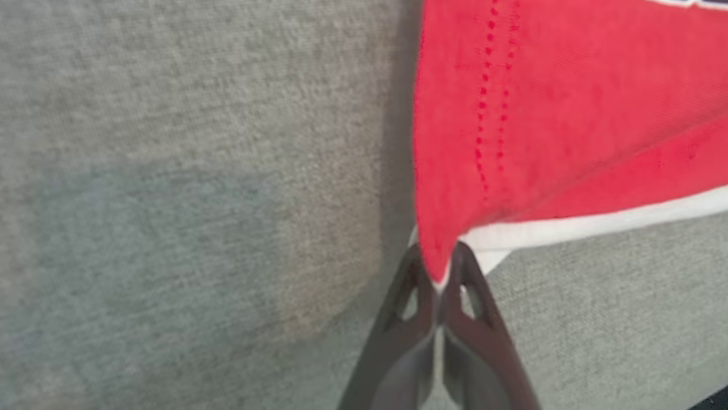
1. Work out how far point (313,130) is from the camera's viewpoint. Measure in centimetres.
9.9cm from the camera.
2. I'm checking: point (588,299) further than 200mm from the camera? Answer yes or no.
No
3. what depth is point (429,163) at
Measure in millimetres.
That's 98mm.
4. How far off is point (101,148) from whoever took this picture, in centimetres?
Around 9.0cm.
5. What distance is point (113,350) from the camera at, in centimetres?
Estimated at 9.4cm.
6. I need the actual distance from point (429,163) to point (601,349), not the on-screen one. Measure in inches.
Best guess: 3.1in.
